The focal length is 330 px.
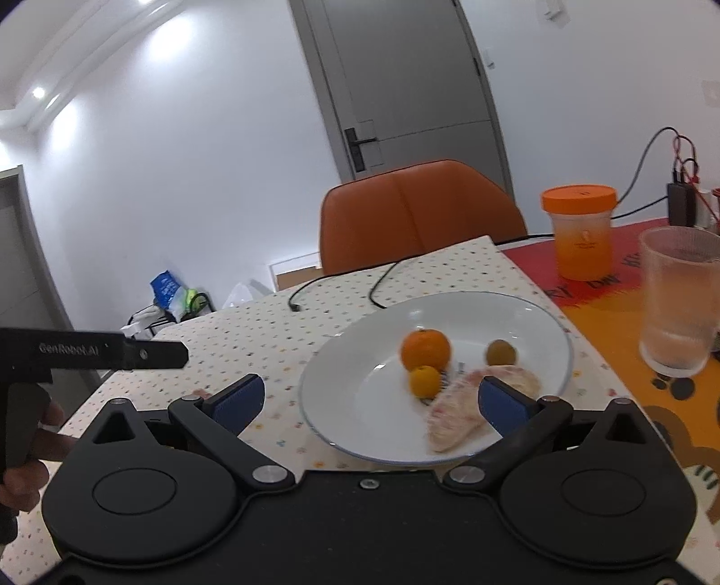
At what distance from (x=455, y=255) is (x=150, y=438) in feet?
1.723

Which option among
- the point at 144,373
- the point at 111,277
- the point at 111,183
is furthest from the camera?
the point at 111,277

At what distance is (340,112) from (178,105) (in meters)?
0.979

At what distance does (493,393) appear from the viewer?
11.3cm

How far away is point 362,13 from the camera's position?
4.286ft

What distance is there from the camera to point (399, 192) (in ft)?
2.458

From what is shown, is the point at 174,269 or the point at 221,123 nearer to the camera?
the point at 221,123

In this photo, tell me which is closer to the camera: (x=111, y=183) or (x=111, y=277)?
(x=111, y=183)

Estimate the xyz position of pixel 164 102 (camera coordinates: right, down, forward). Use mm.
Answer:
(-1227, -1158, 1472)

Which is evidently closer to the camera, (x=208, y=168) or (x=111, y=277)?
(x=208, y=168)

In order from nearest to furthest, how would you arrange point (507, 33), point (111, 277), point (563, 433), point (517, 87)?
point (563, 433)
point (507, 33)
point (517, 87)
point (111, 277)

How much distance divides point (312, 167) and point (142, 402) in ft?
5.044

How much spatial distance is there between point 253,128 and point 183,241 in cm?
80.3

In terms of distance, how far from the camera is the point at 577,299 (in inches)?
12.79

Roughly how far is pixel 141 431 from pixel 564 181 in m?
1.373

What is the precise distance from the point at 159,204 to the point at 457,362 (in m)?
2.082

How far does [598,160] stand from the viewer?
0.809m

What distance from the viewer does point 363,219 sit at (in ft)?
2.284

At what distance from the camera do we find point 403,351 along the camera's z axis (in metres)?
0.278

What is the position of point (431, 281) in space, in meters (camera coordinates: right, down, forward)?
(0.087, -0.023, 0.472)

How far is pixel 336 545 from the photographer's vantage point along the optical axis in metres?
0.040

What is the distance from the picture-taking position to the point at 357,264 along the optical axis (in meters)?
0.662

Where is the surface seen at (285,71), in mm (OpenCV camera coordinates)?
(-450, -1195, 1445)
